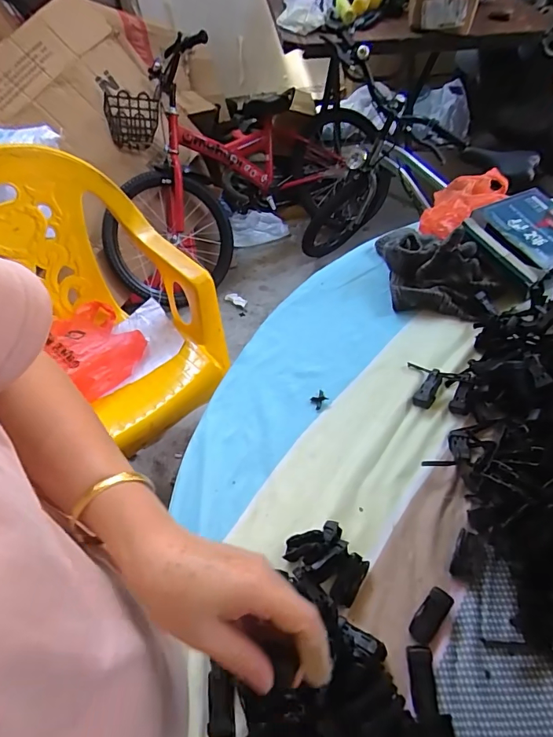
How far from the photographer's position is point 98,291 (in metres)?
1.235

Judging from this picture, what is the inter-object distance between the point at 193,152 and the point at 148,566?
1.909 m

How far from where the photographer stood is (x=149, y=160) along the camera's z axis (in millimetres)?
1813

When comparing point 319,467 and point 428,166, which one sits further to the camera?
point 428,166

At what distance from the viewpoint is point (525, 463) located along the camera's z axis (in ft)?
1.339

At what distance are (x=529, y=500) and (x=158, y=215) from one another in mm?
1728

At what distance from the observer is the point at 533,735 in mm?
359

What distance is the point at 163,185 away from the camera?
1.755 metres

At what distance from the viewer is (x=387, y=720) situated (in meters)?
0.345

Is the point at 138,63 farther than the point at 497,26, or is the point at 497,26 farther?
the point at 138,63

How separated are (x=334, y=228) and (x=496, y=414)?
1.659m

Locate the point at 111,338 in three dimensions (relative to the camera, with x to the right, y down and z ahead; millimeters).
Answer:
(-421, -77, 1144)

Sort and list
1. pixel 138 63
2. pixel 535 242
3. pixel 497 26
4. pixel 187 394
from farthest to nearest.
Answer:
pixel 138 63, pixel 497 26, pixel 187 394, pixel 535 242

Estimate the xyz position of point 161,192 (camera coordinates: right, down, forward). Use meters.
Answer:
(-0.451, -0.691, 1.761)

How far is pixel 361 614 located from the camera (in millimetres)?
412

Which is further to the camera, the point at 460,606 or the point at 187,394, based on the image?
the point at 187,394

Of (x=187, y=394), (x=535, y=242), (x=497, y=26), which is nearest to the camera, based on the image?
(x=535, y=242)

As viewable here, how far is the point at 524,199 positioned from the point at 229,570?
0.681 meters

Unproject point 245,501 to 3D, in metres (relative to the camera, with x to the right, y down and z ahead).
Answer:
(-0.033, 0.142, 0.478)

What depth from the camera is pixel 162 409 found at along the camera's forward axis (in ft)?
3.550

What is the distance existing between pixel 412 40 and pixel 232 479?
1.605m

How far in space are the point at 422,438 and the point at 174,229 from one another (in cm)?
157.4

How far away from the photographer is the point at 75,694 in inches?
7.99
